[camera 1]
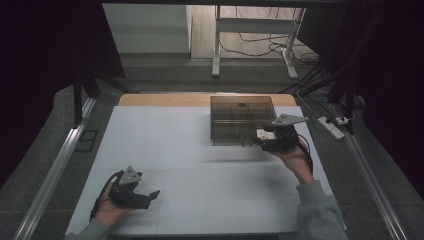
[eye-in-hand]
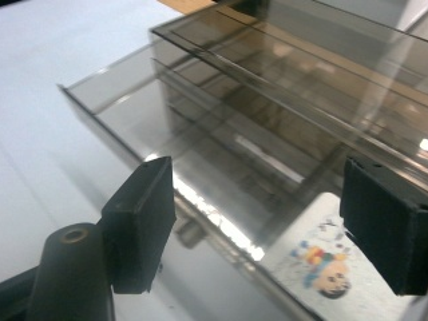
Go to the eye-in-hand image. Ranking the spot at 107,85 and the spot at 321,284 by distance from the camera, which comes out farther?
the spot at 107,85
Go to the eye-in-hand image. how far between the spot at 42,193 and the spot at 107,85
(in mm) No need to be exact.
approx. 119 millimetres
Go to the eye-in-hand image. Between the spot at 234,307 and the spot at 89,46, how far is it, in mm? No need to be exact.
approx. 369 millimetres
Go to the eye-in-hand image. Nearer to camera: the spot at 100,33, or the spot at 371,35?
the spot at 371,35
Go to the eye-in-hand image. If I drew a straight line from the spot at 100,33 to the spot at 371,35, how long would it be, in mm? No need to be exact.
approx. 351 millimetres
